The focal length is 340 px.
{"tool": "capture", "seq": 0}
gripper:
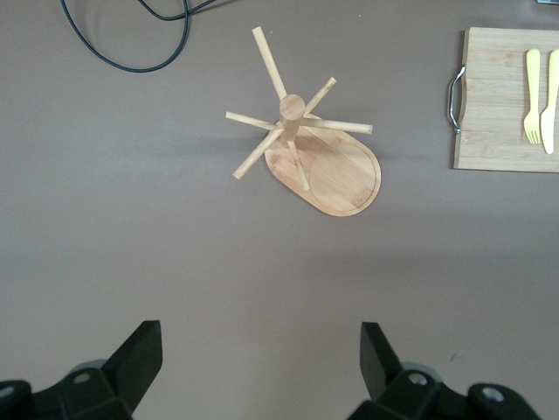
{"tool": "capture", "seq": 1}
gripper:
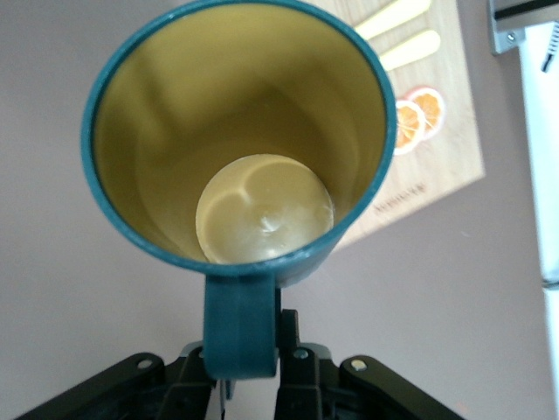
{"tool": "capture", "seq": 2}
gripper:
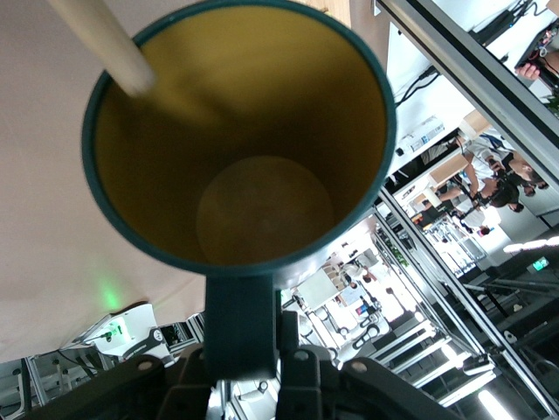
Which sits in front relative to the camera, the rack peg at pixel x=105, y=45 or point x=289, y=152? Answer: rack peg at pixel x=105, y=45
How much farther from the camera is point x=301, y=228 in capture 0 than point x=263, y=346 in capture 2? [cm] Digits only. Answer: 52.0
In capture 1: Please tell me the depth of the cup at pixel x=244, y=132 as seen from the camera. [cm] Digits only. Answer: 16.2
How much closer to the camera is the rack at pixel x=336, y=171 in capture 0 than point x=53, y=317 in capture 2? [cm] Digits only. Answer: 19.9
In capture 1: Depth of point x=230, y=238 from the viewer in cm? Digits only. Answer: 16.9
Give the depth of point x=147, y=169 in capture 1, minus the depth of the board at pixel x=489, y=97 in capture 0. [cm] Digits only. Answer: -46.0
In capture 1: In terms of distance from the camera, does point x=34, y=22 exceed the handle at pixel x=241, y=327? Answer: yes
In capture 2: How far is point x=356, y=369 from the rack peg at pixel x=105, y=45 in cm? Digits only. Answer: 11.8
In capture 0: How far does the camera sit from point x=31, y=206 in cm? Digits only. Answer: 60.7
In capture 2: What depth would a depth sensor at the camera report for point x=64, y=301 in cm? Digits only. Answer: 76.3
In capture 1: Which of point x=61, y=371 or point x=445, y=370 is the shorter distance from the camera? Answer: point x=61, y=371
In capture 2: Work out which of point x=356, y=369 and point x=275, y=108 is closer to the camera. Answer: point x=356, y=369
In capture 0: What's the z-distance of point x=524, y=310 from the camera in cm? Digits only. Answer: 63.9
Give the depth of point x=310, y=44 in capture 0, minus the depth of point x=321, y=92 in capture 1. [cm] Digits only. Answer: 46.7
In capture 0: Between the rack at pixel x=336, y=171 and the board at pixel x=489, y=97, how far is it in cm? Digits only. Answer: 29.4
